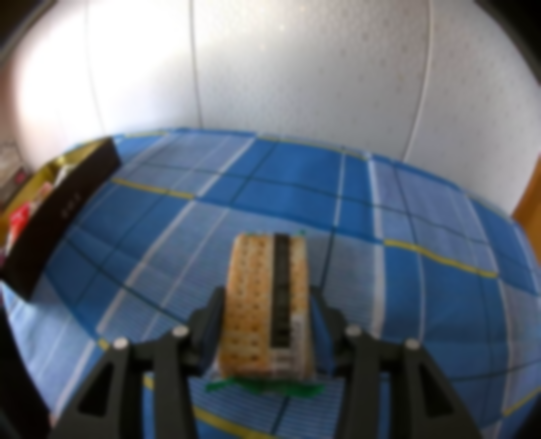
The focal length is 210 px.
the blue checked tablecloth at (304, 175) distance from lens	217 mm
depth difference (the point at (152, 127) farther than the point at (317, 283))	260 mm
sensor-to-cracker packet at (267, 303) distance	104 mm
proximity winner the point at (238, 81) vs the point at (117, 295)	the point at (117, 295)
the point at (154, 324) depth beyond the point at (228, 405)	30 mm
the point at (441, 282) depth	122 mm
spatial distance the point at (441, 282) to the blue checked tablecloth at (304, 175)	173 mm
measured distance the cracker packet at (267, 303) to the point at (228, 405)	61 mm
